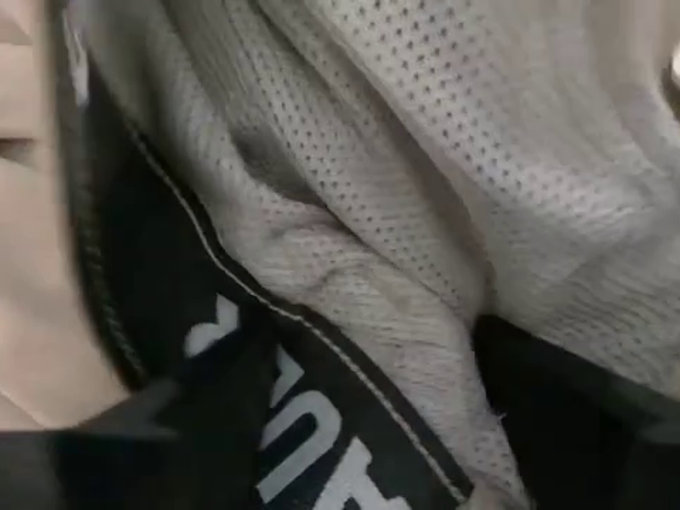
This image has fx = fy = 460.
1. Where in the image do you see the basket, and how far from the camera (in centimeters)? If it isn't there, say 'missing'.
missing
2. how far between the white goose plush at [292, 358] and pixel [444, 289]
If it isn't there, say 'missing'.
missing
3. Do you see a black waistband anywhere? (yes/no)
yes
